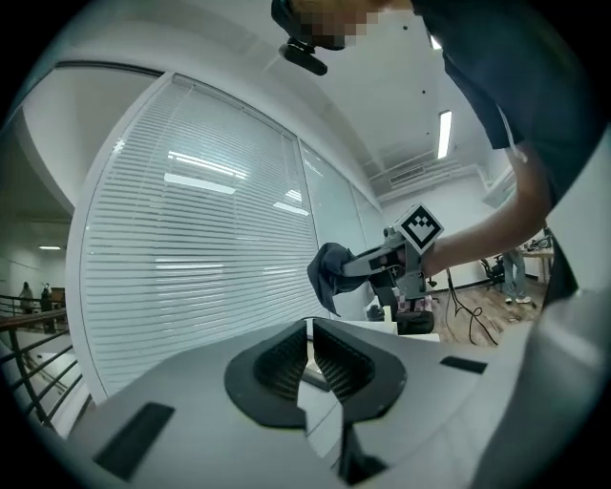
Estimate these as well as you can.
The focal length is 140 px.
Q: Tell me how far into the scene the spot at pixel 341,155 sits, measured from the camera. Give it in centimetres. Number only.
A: 175.3
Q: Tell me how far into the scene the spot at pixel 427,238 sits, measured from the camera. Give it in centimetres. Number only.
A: 18.4
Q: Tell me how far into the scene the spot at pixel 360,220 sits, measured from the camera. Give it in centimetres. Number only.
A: 168.9
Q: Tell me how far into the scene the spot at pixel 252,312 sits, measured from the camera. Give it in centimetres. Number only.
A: 52.0
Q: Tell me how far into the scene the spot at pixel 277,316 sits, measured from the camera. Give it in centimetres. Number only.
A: 59.7
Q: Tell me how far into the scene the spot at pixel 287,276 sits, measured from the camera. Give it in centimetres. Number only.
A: 70.3
